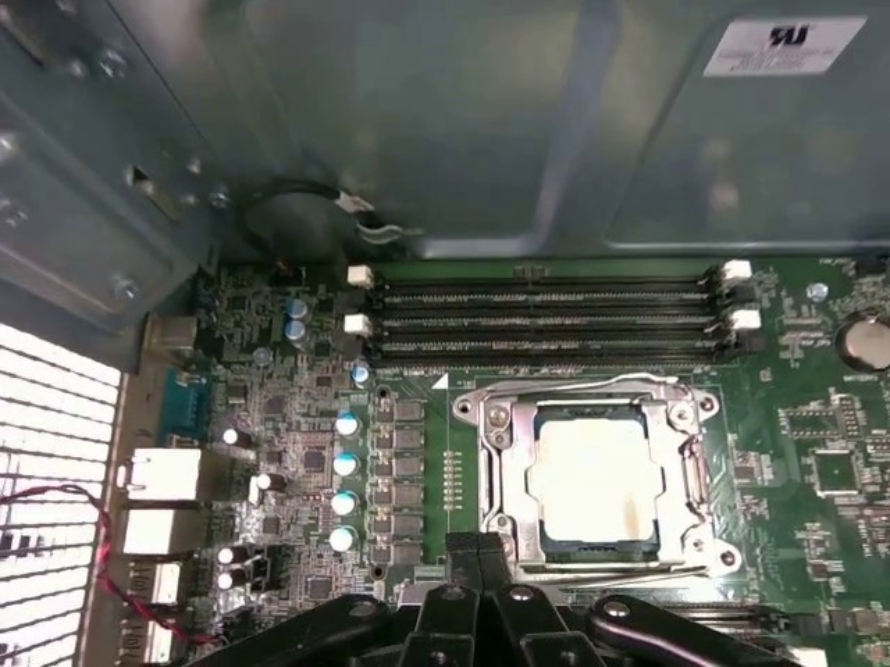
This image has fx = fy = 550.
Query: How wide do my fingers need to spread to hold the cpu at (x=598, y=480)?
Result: approx. 4.9 cm
